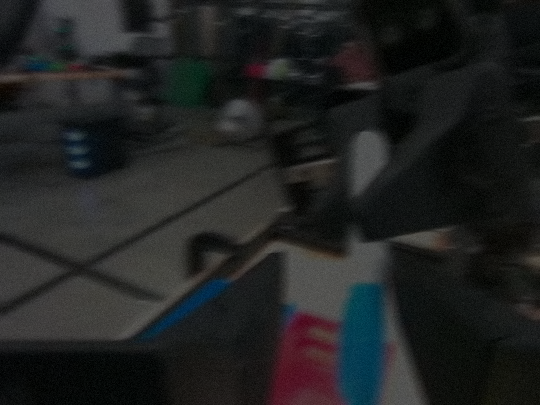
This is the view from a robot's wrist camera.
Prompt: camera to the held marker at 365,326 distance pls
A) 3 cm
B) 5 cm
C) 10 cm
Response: C) 10 cm

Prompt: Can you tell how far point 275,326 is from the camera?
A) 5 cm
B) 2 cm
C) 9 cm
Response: C) 9 cm

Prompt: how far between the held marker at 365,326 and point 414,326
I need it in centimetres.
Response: 2 cm

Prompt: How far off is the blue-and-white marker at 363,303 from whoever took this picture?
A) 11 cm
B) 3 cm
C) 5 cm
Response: A) 11 cm

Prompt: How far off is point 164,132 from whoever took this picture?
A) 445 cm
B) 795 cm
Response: A) 445 cm

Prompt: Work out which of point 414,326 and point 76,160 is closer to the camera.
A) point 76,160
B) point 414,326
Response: B) point 414,326

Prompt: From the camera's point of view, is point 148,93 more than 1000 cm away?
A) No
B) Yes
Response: A) No

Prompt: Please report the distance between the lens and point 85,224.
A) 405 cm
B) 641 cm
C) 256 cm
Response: C) 256 cm

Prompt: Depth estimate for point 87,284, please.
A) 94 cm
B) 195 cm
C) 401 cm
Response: B) 195 cm

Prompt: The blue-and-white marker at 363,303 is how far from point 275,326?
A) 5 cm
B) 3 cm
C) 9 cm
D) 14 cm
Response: B) 3 cm

